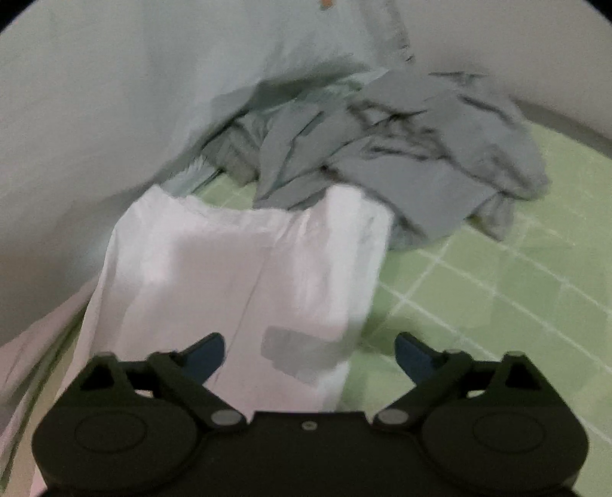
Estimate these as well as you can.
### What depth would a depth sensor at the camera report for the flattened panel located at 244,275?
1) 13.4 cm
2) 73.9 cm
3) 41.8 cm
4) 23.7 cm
4

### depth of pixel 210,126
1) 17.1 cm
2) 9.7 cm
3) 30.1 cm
3

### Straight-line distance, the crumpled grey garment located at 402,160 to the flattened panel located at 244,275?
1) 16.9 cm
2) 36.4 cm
1

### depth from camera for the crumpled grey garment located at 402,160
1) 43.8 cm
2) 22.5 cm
2

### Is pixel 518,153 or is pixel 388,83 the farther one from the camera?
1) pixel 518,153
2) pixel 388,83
2

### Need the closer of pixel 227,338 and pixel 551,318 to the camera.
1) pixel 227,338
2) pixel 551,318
2

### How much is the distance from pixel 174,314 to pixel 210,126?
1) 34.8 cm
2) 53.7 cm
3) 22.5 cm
3

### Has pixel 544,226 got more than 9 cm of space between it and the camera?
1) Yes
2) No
1

